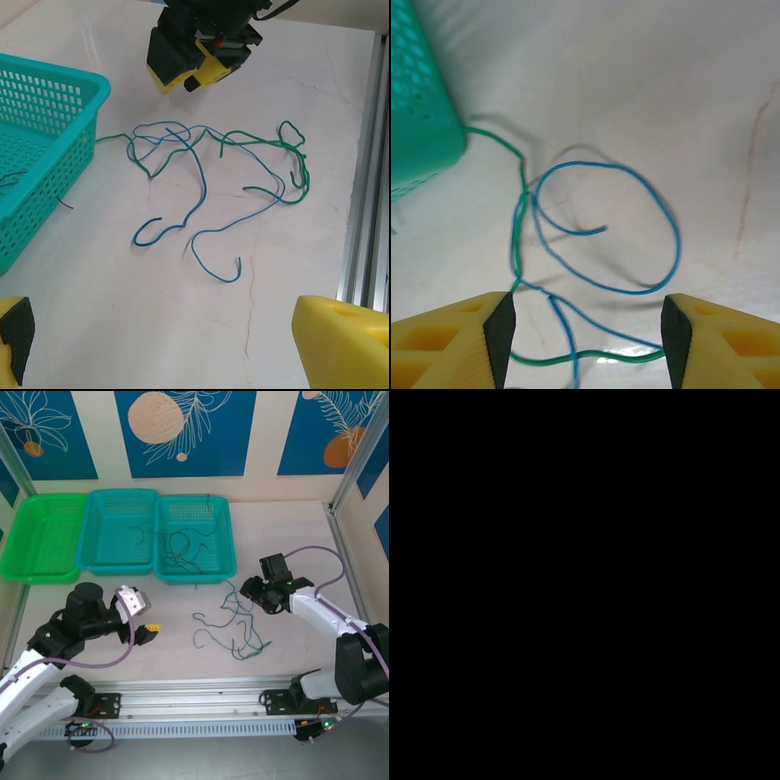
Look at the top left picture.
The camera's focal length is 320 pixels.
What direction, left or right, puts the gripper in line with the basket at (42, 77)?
left

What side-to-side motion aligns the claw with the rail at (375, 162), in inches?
10.7 inches right

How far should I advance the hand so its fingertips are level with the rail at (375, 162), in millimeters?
approximately 308 millimeters

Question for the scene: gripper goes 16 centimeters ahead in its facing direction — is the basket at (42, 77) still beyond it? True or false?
true

